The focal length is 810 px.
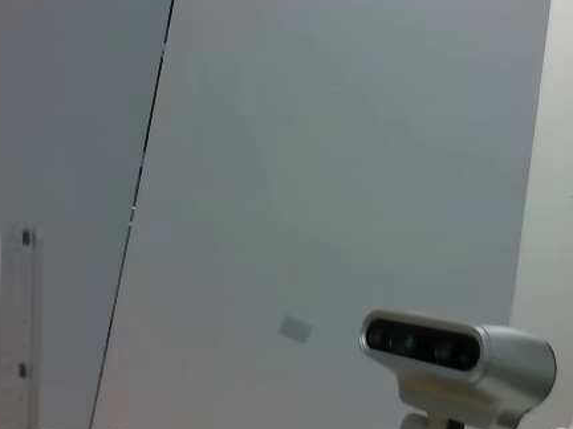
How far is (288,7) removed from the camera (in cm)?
87.4

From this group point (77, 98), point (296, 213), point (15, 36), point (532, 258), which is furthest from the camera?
point (532, 258)

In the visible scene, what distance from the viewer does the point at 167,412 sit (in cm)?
82.5

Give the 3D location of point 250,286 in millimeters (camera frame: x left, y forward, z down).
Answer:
(38, 831, 75)

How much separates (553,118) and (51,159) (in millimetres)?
2370

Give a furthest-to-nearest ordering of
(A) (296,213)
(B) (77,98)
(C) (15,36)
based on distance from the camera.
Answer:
(A) (296,213) → (B) (77,98) → (C) (15,36)

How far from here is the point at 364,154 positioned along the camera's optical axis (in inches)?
32.65

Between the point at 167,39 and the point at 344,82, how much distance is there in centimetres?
20.6

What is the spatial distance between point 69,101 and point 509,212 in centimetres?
42.8

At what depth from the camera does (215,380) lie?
32.33 inches

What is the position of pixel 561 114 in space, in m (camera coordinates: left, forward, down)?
(-0.923, 2.783, -0.338)

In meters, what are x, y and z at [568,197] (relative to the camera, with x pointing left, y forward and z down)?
(-0.922, 2.719, -0.055)

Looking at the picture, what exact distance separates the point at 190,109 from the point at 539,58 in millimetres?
360

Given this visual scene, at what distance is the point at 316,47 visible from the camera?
0.859 meters

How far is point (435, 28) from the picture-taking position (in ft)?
2.743

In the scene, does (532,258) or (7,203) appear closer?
(7,203)

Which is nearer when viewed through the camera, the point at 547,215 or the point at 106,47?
the point at 106,47

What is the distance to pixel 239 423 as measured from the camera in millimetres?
810

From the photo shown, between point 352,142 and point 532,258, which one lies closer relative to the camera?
point 352,142

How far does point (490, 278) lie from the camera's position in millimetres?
784

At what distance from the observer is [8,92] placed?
635 millimetres

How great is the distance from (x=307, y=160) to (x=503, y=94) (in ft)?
0.669

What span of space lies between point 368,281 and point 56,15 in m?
0.386
